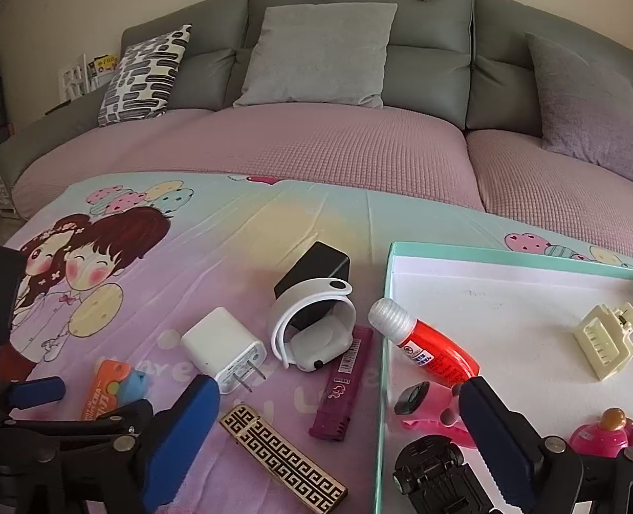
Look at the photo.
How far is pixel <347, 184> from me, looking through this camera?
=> 17.0 in
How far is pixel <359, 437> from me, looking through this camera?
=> 6.1 in
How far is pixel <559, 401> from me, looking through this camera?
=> 5.8 in
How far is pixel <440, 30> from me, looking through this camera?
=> 28.7 in
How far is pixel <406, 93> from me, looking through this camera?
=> 30.2 in
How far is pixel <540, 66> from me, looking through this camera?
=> 22.4 in
